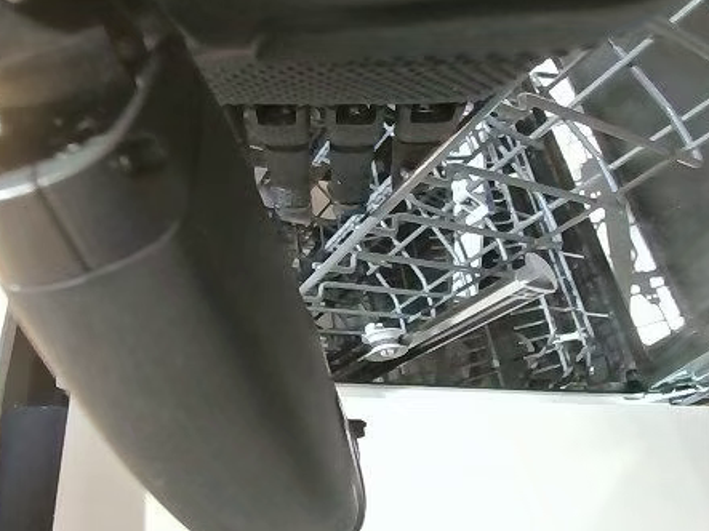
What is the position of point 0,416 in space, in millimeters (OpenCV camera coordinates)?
(-148, 63, 188)

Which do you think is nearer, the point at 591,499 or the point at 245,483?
the point at 245,483

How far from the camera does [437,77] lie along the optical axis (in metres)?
0.070

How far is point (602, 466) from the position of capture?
15.19 inches

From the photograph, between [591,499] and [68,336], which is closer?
[68,336]

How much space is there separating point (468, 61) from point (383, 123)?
0.074 metres

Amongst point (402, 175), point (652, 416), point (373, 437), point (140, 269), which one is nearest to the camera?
point (140, 269)

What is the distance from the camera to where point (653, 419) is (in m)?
0.456

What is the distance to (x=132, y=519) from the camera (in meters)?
0.194

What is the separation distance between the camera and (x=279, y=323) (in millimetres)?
59

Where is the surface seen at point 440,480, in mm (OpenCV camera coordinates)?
(52, 131, 294)

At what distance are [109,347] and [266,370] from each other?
1.8cm

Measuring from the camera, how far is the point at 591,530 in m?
0.342

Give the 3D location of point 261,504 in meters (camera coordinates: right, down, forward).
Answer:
(-0.013, 0.035, 0.067)

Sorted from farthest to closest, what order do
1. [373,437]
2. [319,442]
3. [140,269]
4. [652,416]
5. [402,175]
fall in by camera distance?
[652,416] → [373,437] → [402,175] → [319,442] → [140,269]

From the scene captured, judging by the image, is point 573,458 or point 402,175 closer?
point 402,175

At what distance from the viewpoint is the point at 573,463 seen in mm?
371

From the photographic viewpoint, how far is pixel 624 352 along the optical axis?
1.640 ft

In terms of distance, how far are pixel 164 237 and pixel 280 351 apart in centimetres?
2.1

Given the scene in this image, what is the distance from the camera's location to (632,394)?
47.6cm

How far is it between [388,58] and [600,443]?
42.1 cm

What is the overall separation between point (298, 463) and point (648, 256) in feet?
1.660

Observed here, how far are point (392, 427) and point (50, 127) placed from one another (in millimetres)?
282
